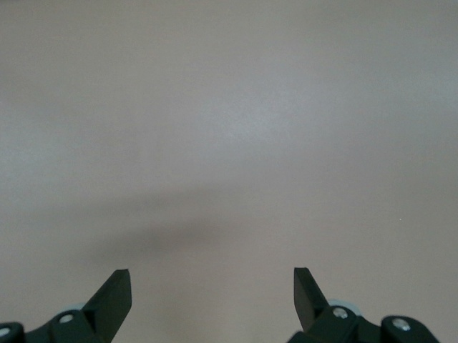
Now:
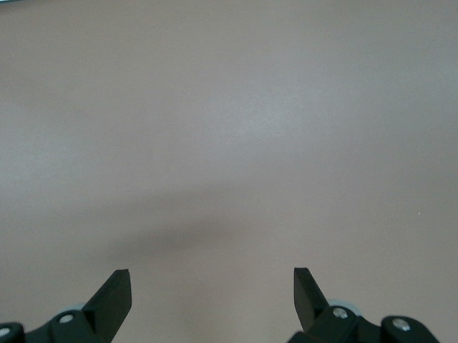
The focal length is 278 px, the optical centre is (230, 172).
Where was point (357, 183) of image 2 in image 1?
[342, 188]
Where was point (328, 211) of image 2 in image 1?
[313, 215]
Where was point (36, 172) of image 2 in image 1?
[18, 168]
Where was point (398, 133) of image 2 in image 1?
[382, 140]
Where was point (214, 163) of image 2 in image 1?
[201, 164]
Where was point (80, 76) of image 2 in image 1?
[67, 72]
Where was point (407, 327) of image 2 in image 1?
on the gripper
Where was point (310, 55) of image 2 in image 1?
[299, 61]
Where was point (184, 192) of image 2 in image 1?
[171, 193]
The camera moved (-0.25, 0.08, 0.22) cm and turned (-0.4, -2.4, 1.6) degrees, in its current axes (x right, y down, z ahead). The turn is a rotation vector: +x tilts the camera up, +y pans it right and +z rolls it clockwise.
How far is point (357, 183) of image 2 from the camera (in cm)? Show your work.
Match in image 1: (342, 188)
Lens distortion: small
With the camera's turn undone = (342, 188) rotated by (0.4, 2.4, -1.6) degrees = (356, 183)
Parallax in x = 356 − 357 = -1 px, too small to triangulate
Estimated depth ≈ 61.8 cm
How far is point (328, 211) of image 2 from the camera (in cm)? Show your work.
Match in image 1: (313, 215)
Lens distortion: small
With the camera's turn undone = (313, 215) rotated by (0.4, 2.4, -1.6) degrees = (327, 211)
Parallax in x = 327 − 328 = -1 px, too small to triangulate
Estimated depth ≈ 62.3 cm
